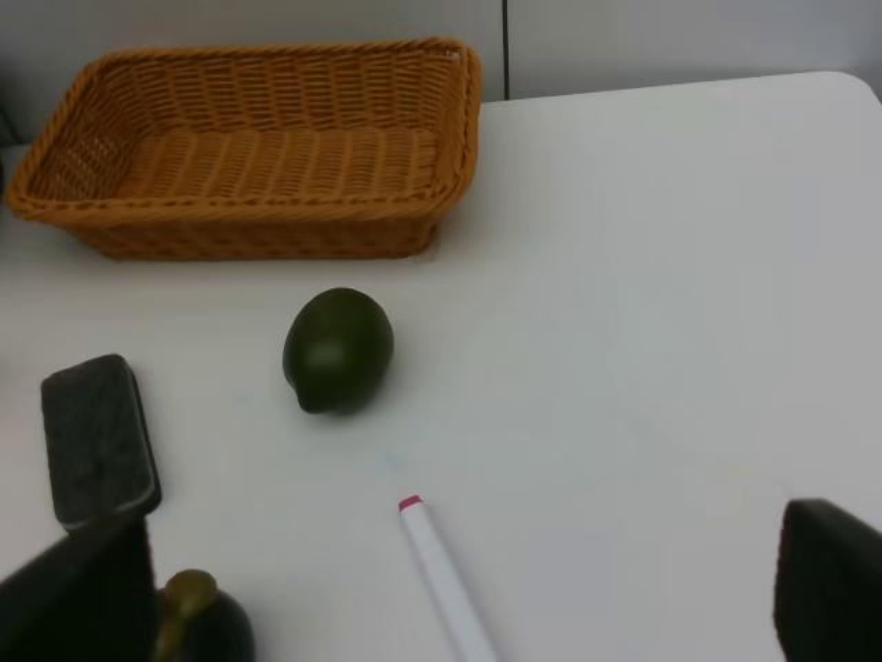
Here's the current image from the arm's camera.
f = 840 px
> Approach-axis distance from fingertips to the marker, please.
(A) 24 in
(B) 8 in
(C) 13 in
(D) 42 in
B
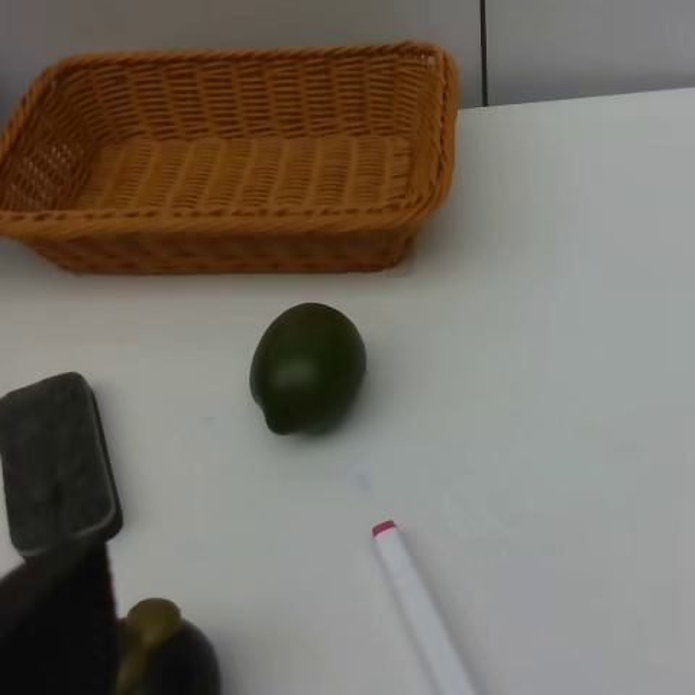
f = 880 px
> Approach-axis distance from fingertips to the marker, please.
(A) 8 in
(B) 4 in
A
